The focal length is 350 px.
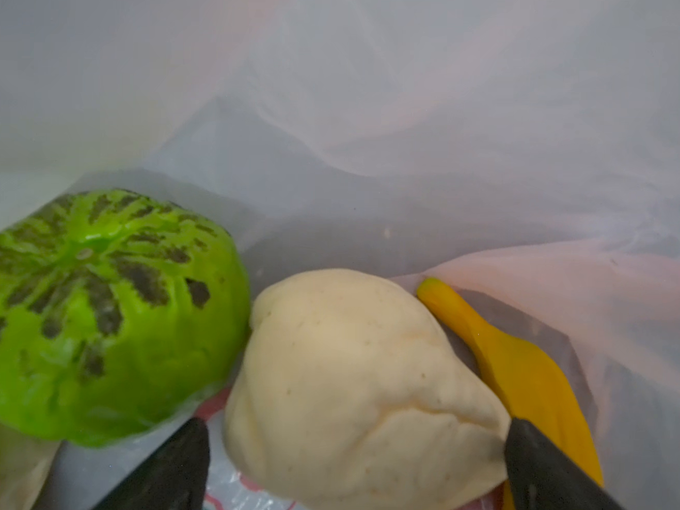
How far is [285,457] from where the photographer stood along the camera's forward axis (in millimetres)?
91

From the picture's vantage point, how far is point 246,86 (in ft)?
0.561

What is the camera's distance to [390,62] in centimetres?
17.2

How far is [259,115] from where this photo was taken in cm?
16.7

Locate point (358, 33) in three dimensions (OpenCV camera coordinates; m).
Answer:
(0.010, -0.109, 0.176)

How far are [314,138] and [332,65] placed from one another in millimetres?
40

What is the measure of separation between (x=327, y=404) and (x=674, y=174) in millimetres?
190

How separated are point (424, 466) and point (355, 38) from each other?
17.8cm

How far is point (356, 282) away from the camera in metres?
0.111

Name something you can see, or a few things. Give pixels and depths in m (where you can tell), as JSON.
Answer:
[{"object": "long yellow banana", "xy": [518, 372]}, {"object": "bumpy green ball", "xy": [89, 312], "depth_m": 0.088}]

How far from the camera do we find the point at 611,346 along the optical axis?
0.462 ft

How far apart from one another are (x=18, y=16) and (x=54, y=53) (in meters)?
0.032

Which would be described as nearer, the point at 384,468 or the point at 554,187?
the point at 384,468

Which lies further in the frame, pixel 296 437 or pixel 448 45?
pixel 448 45

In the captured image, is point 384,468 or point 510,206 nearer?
point 384,468

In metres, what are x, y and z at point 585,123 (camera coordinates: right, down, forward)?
(0.123, -0.062, 0.162)

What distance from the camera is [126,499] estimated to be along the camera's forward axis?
0.070 meters

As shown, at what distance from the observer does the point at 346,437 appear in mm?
90
